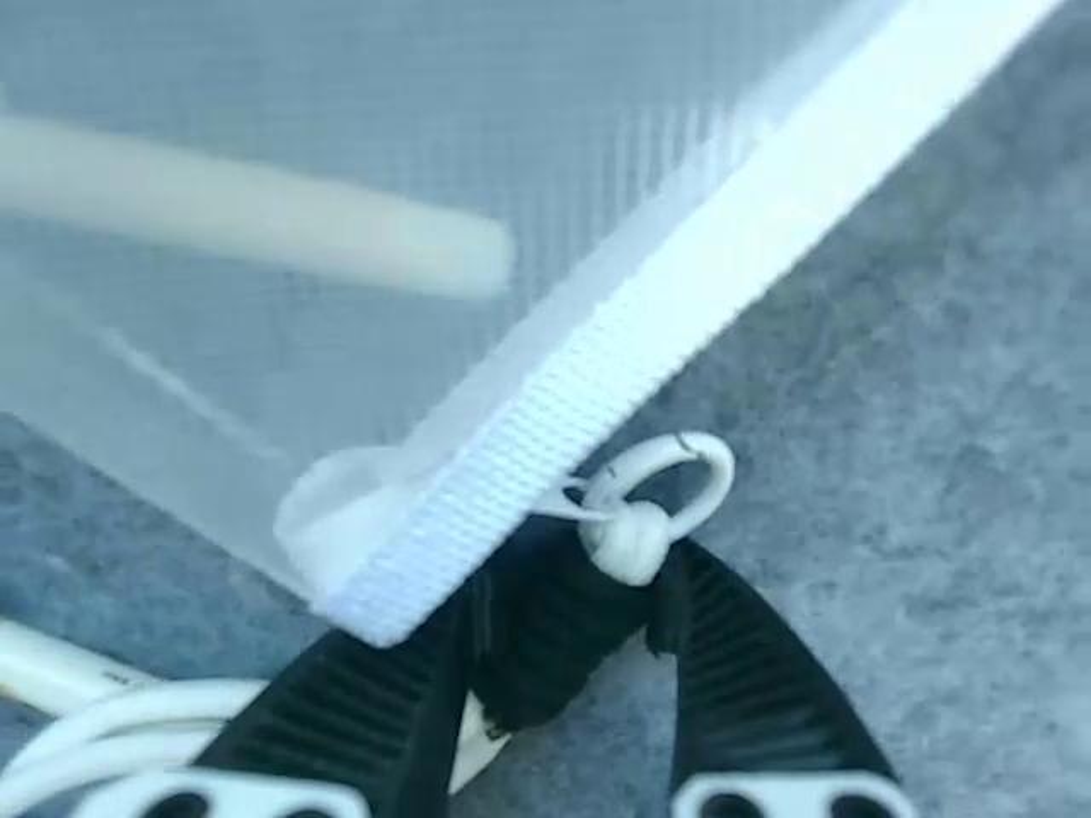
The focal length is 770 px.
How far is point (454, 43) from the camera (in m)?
0.095
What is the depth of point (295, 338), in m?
0.110
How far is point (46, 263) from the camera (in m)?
0.105
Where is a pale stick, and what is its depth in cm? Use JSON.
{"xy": [256, 215], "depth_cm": 10.3}
